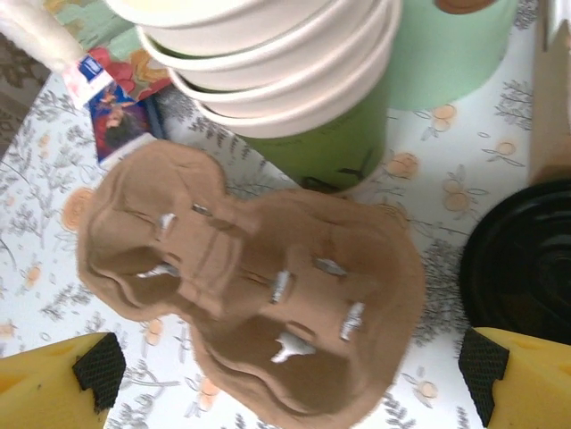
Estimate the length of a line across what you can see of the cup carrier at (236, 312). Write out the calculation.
Real span ~ 9.8 cm
Edge pixels: (215, 386), (272, 194)
Span in pixels = sqrt((272 - 215)**2 + (386 - 194)**2) = 200 px
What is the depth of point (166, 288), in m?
0.219
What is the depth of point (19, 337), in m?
0.277
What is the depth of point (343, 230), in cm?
17.4
